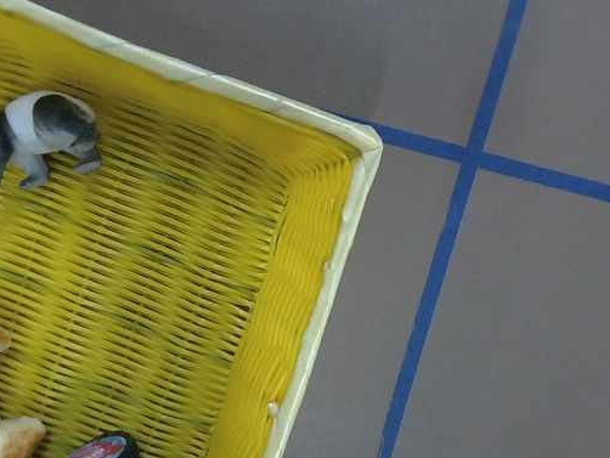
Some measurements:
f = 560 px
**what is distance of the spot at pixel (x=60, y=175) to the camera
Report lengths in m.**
0.333m.

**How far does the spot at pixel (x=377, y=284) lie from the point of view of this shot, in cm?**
34.1cm.

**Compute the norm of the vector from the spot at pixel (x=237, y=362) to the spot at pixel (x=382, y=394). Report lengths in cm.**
9.2cm.

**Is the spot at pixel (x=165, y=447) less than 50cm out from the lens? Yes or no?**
Yes.

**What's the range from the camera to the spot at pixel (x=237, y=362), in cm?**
33.3cm.

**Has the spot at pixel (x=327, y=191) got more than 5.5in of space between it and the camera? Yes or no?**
Yes.

